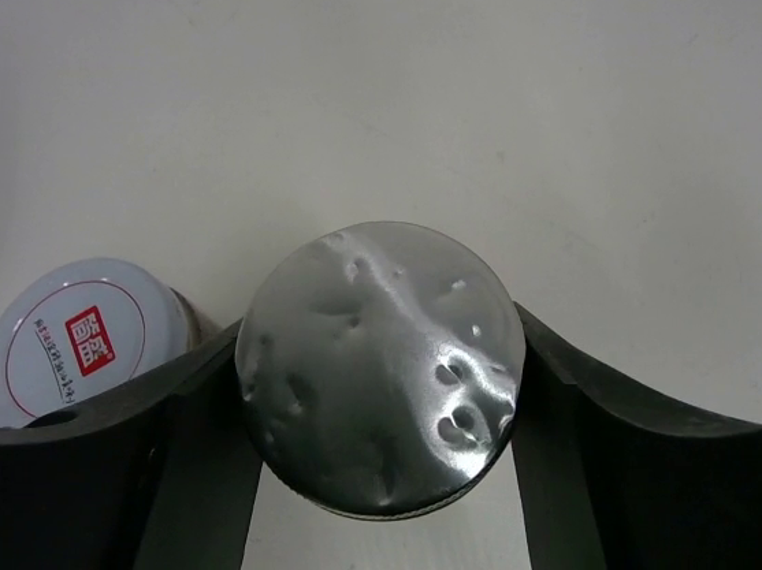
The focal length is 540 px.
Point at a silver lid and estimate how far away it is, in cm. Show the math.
Location: (382, 347)
Edge pixels: (348, 515), (406, 224)
Size in the image = sqrt((406 - 348)**2 + (515 - 224)**2) = 297 px
True size ~ 5.7 cm
Distance = focal length * true size / size in the image = 540 * 5.7 / 297 = 10.4 cm
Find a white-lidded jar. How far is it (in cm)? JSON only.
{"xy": [99, 323], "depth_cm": 16.9}
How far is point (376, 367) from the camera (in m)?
0.101
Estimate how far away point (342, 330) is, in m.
0.104
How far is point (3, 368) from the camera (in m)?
0.164
